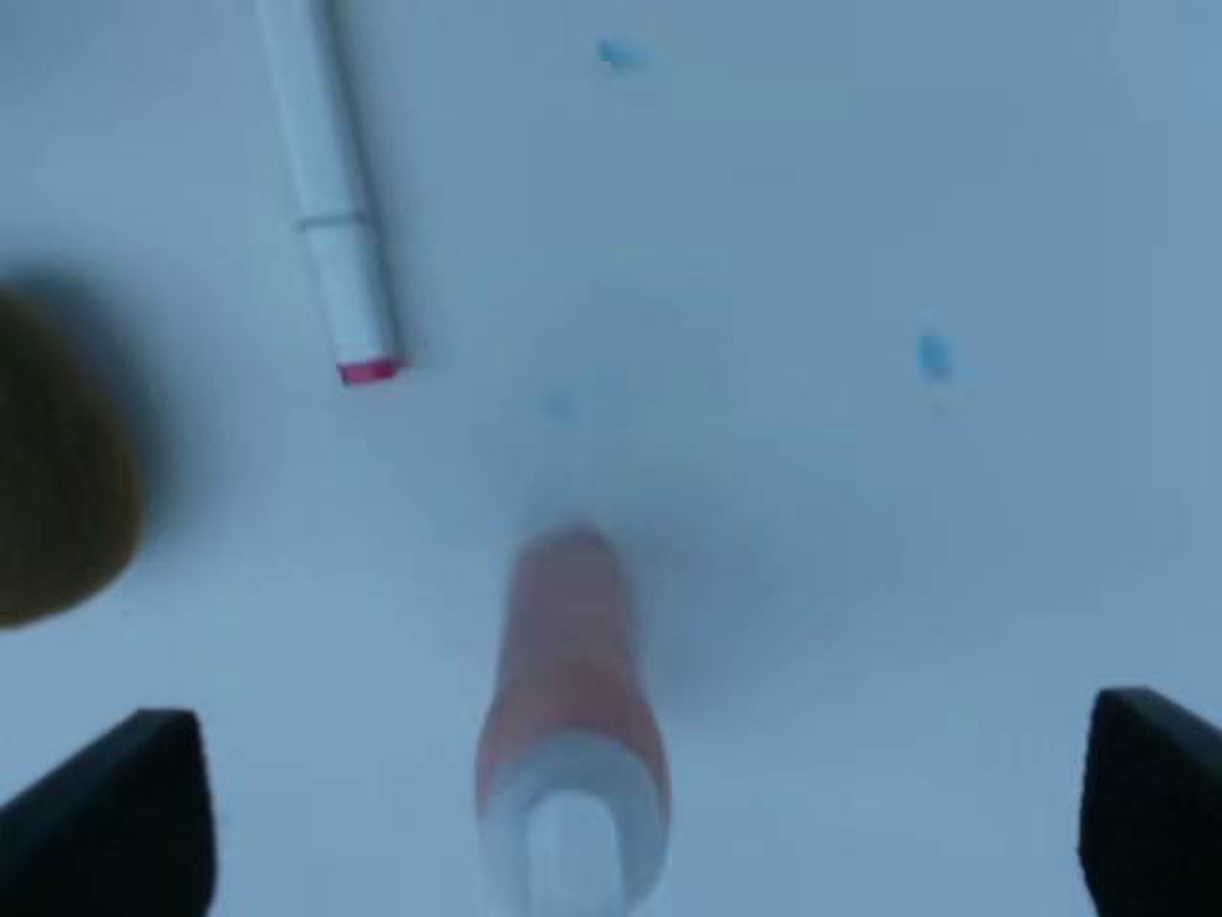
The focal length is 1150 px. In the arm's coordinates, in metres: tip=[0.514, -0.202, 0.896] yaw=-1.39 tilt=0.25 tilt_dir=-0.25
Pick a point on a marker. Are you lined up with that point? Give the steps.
Marker: at (329, 191)
Where the gripper would land: (555, 482)
Gap right in the picture ≈ -0.049 m
Gap up in the picture ≈ 0.068 m
Picture right, in the arm's axes = (cos(yaw), sin(yaw)) = (cos(-1.39), sin(-1.39)) = (0.180, -0.984)
Picture up, in the arm's axes = (-sin(yaw), cos(yaw)) = (0.984, 0.180)
Move = gap right · picture right + gap up · picture up = -0.049 · (0.180, -0.984) + 0.068 · (0.984, 0.180) = (0.058, 0.060) m
Target = tip + move = (0.514, -0.202) + (0.058, 0.060) = (0.572, -0.142) m
Distance to move = √(0.058² + 0.060²) = 0.083 m
Lined up (within 0.02 m)? 0.083 ≥ 0.02, so no
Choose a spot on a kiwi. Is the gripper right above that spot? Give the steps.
Kiwi: at (58, 480)
Where the gripper would land: (555, 482)
Gap right in the picture ≈ -0.103 m
Gap up in the picture ≈ 0.008 m
Picture right, in the arm's axes = (cos(yaw), sin(yaw)) = (cos(-1.39), sin(-1.39)) = (0.180, -0.984)
Picture up, in the arm's axes = (-sin(yaw), cos(yaw)) = (0.984, 0.180)
Move = gap right · picture right + gap up · picture up = -0.103 · (0.180, -0.984) + 0.008 · (0.984, 0.180) = (-0.011, 0.103) m
Target = tip + move = (0.514, -0.202) + (-0.011, 0.103) = (0.503, -0.099) m
Distance to move = √((-0.011)² + 0.103²) = 0.104 m
Lined up (within 0.02 m)? 0.104 ≥ 0.02, so no
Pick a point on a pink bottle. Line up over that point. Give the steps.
Pink bottle: at (569, 717)
Where the gripper would land: (555, 482)
Gap right in the picture ≈ -0.004 m
Gap up in the picture ≈ -0.023 m
Picture right, in the arm's axes = (cos(yaw), sin(yaw)) = (cos(-1.39), sin(-1.39)) = (0.180, -0.984)
Picture up, in the arm's axes = (-sin(yaw), cos(yaw)) = (0.984, 0.180)
Move = gap right · picture right + gap up · picture up = -0.004 · (0.180, -0.984) + (-0.023) · (0.984, 0.180) = (-0.023, 0.000) m
Target = tip + move = (0.514, -0.202) + (-0.023, 0.000) = (0.491, -0.202) m
Distance to move = √((-0.023)² + 0.000²) = 0.023 m
Lined up before the move (within 0.02 m)? 0.023 ≥ 0.02, so no
